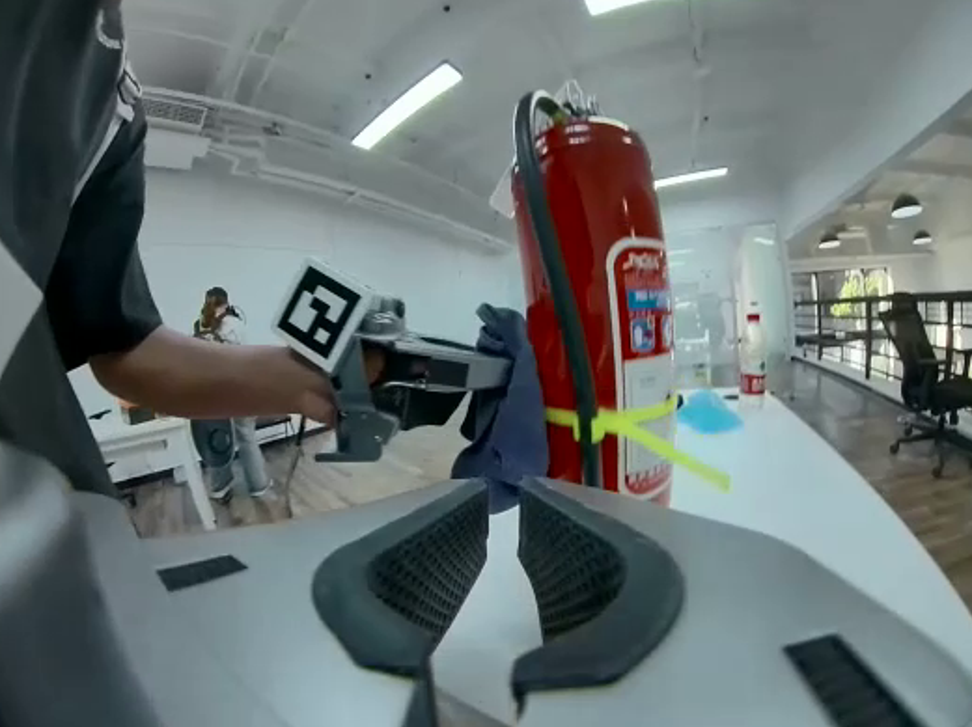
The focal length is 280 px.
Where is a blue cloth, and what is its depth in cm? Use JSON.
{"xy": [502, 425], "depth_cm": 21.9}
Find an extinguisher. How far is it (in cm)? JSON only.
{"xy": [586, 204], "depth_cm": 18.6}
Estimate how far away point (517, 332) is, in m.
0.24
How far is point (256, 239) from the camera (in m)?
2.35
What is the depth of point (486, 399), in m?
0.23
